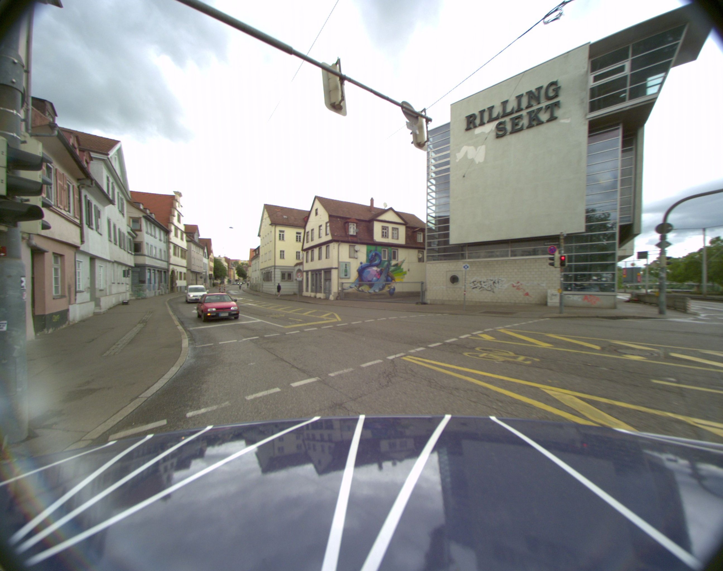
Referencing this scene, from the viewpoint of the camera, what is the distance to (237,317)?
1322cm

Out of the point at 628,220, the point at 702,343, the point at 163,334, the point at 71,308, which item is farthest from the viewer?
the point at 628,220

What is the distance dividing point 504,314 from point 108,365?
1624 cm

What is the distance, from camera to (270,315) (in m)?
15.6

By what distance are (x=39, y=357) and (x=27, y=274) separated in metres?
3.57

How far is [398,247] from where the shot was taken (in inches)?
1272

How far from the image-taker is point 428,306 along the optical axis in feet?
68.4

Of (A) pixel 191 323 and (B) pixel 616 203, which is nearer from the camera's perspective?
(A) pixel 191 323

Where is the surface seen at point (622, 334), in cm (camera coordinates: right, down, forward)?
(832, 147, 814)

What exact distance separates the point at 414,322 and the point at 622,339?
6.57 m

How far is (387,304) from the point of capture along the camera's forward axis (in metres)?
24.3

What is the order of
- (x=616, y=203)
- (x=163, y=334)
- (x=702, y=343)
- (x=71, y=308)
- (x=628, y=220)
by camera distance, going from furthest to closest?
(x=628, y=220), (x=616, y=203), (x=71, y=308), (x=163, y=334), (x=702, y=343)

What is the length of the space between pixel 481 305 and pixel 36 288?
23.3 m

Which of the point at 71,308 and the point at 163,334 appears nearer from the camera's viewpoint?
the point at 163,334

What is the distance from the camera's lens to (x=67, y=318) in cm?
1124

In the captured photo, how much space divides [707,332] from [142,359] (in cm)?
1725

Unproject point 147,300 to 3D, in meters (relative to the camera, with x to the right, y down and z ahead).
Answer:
(-23.05, 1.28, 27.12)

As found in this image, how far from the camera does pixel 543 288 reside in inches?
670

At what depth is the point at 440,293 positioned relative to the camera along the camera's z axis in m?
21.6

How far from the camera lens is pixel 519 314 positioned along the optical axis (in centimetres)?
1389

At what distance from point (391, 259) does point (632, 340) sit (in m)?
25.7

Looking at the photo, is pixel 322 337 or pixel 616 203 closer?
pixel 322 337

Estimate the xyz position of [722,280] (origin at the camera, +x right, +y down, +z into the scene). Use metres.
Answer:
(85.19, -1.75, 60.11)
